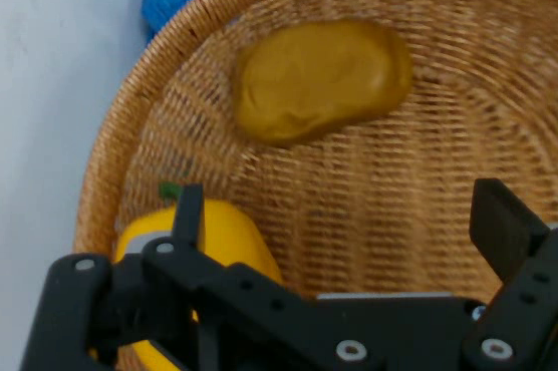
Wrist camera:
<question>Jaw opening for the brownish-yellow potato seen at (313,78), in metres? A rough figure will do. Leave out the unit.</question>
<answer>0.05</answer>
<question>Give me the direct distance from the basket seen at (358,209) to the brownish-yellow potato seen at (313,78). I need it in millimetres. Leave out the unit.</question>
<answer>70</answer>
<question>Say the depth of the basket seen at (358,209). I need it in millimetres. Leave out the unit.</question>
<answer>302</answer>
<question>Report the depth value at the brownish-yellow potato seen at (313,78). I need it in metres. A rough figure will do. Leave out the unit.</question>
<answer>0.29</answer>
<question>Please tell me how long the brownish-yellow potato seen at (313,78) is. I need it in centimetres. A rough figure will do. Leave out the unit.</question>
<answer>9</answer>
